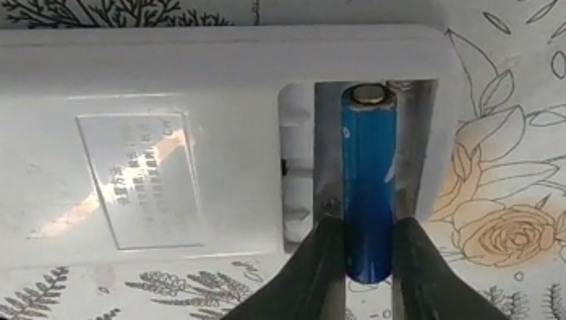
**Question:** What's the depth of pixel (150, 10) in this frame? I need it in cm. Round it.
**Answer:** 13 centimeters.

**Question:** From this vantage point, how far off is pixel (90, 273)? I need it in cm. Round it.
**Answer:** 19 centimeters.

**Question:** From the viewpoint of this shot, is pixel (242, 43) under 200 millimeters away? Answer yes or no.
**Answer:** Yes.

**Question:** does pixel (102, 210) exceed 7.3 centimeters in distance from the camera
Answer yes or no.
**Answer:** Yes.

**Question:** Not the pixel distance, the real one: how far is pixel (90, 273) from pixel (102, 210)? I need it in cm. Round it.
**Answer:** 5 centimeters.

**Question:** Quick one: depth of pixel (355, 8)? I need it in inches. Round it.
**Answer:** 5 inches.

